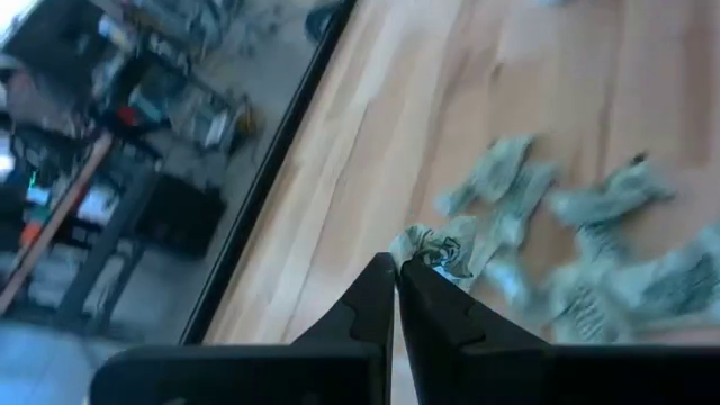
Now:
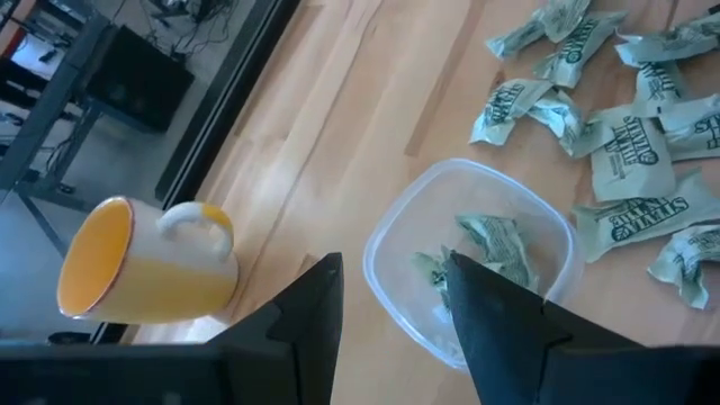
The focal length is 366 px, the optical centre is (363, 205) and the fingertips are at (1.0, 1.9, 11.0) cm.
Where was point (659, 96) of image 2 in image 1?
[603, 258]
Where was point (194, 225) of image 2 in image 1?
out of view
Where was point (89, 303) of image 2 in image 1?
out of view
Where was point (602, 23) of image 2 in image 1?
[535, 177]
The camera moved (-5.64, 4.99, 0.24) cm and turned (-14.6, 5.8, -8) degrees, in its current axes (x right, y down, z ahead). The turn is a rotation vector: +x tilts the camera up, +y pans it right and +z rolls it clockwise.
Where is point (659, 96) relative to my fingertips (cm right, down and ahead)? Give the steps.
Match in image 1: (603, 258)
Lens distortion: small
With the camera's turn undone = (603, 258) rotated by (14.6, -5.8, 8) degrees = (548, 192)
Parallax in x = 548 - 659 = -111 px
Pixels from centre = 548 - 363 = 185 px
Depth = (focal length * move right - pixels from centre * move ahead) / parallax = (366 * (-5.64) - 185 * 0.24) / (-111) = (-2064.24 - 44.4) / (-111) = -2108.64 / (-111) = 19.0 cm
Right of the camera ≈ 15.6 cm
Down from the camera ≈ -5.7 cm
From the fingertips = (right, down, depth) - fingertips = (15.6, -5.7, 19.0) - (1.0, 1.9, 11.0) = (14.6, -7.6, 8.0) cm
Is that point where the fingertips would close? no
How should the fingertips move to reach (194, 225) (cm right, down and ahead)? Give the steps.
Match in image 1: out of view, so can't triangulate
Estimated depth ≈ 27.4 cm
Right of the camera = (x - centre x) * depth / focal length = (194 - 363) * 27.4 / 366 = -12.7 cm
Down from the camera = (y - centre y) * depth / focal length = (225 - 205) * 27.4 / 366 = 1.5 cm
From the fingertips = (right, down, depth) - fingertips = (-12.7, 1.5, 27.4) - (1.0, 1.9, 11.0) = (-13.7, -0.4, 16.4) cm
Is that point where the fingertips would close? no
